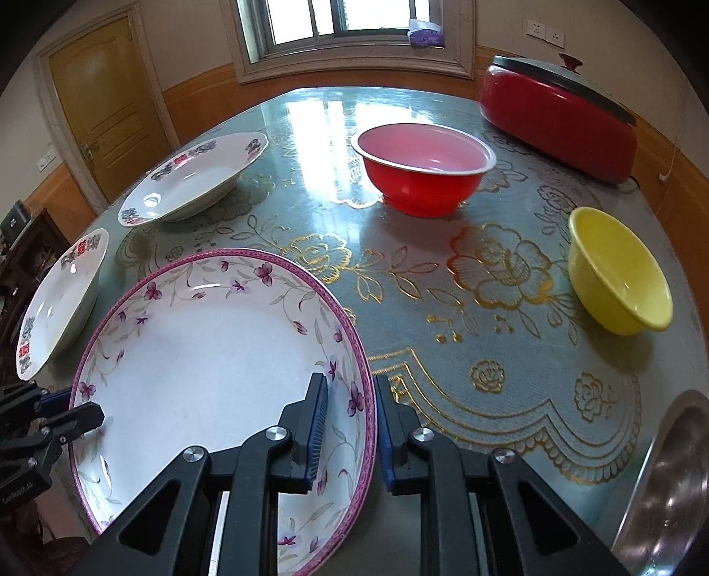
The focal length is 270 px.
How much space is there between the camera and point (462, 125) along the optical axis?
35.7 centimetres

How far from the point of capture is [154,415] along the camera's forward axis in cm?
13.1

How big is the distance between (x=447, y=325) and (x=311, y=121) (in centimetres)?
44.1

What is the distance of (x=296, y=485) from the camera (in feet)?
0.209

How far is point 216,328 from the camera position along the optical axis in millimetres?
159

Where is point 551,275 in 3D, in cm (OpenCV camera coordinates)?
(15.8, -2.7, 16.9)

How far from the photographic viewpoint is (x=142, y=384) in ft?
0.466

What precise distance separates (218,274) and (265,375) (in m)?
0.078

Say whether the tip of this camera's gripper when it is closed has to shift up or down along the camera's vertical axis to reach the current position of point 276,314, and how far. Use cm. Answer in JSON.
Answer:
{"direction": "up", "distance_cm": 3.3}

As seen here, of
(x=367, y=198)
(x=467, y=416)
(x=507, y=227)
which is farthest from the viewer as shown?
(x=367, y=198)

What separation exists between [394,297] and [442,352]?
0.047 meters

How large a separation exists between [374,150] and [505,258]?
14.3 cm

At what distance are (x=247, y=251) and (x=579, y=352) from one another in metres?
0.230

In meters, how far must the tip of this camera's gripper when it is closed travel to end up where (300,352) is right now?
0.033

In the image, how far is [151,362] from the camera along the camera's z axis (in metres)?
0.150

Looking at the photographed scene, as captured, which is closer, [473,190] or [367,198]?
[473,190]

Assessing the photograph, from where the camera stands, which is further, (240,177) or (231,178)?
(240,177)

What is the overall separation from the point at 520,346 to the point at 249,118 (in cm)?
66.5

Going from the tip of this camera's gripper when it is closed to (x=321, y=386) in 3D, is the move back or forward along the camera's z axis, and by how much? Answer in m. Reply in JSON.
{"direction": "back", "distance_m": 0.018}

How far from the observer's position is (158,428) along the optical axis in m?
0.126

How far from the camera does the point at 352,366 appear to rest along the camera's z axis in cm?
12.0

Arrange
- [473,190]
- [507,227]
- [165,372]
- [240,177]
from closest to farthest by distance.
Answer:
[165,372] < [473,190] < [507,227] < [240,177]

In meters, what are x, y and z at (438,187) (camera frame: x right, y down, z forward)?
(0.062, -0.083, 0.167)

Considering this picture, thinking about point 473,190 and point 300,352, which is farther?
point 473,190

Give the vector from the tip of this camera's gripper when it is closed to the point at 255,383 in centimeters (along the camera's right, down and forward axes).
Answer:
(-5.2, 0.4, 1.0)

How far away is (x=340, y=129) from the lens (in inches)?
14.04

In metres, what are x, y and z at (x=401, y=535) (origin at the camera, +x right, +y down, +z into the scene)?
(0.025, 0.107, 0.094)
